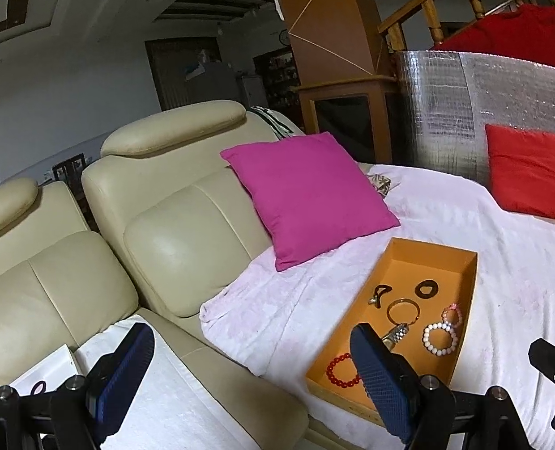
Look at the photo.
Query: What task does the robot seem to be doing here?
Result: Sorting or picking up jewellery
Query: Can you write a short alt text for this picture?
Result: Black gripper fingers in front of a cream sofa with a pink cushion and a shallow tray of bracelets.
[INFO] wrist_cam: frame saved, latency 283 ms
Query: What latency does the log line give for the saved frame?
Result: The log gives a latency of 283 ms.
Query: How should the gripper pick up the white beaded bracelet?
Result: Pinch it gently by a few beads and lift it slowly so that the string isn't strained.
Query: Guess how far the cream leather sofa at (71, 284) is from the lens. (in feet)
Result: 1.7 feet.
